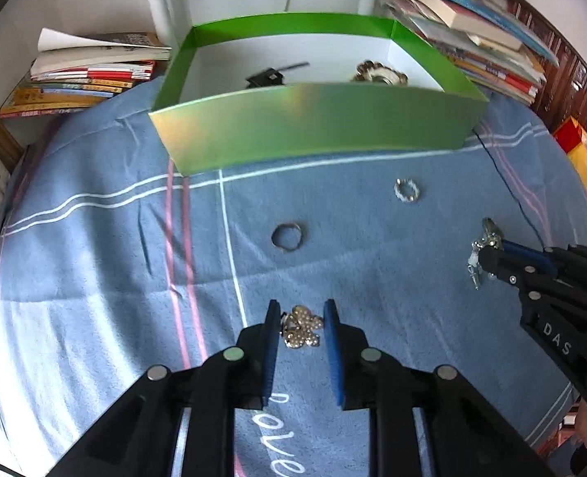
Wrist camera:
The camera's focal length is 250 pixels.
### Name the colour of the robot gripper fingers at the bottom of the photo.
Black

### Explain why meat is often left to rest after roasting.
Resting lets the juices redistribute and thicken, so less liquid runs out when the meat is sliced.

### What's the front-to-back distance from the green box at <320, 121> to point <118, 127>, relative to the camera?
Around 6.4 centimetres deeper.

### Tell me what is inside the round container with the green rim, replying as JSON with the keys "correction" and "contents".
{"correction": "The container with the green rim is rectangular, not round.", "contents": ["a small black object with a thin prong", "a metallic, ring-like piece of jewelry"]}

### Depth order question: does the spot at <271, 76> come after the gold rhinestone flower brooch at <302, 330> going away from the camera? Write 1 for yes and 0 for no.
1

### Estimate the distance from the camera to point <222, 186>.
It's roughly 19.2 centimetres from the lens.

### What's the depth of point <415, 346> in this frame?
14.0 centimetres.

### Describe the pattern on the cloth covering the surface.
The cloth has thin white and pink stripes running across it, along with some looping pale lettering.

